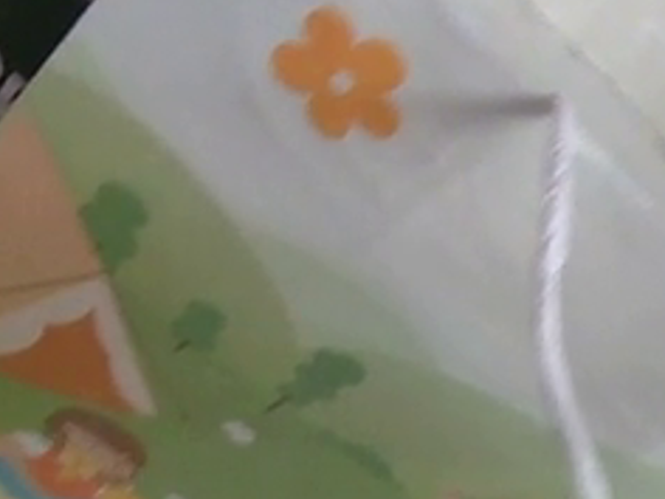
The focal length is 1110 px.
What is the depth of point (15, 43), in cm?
38.8
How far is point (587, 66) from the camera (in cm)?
31.5
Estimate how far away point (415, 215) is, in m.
0.211
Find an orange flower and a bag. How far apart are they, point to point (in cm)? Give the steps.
Orange flower: at (347, 74), depth ≈ 19.5 cm
Bag: at (384, 305), depth ≈ 23.0 cm
Difference in the image plane ≈ 4.0 cm
Depth difference = 23.0 − 19.5 = 3.5 cm
Straight-line distance = √(difference in the image plane² + depth difference²) = √(4.0² + 3.5²) = 5.3 cm
